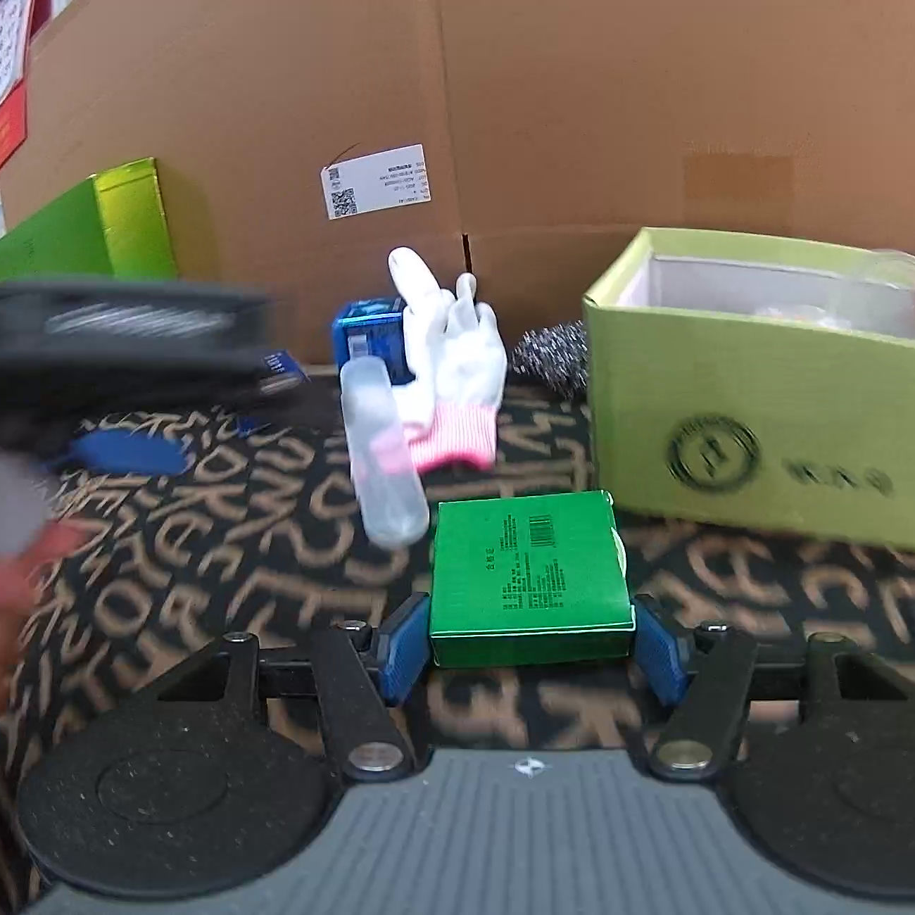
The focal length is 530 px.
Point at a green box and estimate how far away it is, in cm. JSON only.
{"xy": [529, 576], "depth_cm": 13.2}
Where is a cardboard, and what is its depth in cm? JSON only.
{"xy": [255, 96], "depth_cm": 27.2}
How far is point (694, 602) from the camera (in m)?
0.174
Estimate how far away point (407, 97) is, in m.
0.267
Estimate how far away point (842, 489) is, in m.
0.173
